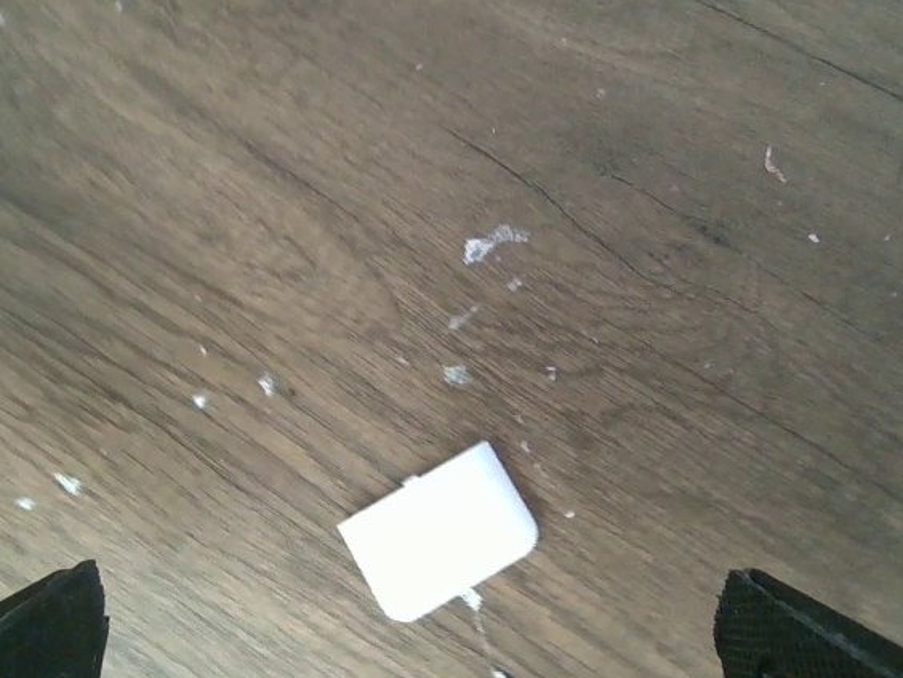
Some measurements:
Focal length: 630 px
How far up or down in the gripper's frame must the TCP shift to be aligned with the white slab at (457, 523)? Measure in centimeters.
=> 4.7 down
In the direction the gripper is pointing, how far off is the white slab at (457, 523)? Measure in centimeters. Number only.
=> 8.2
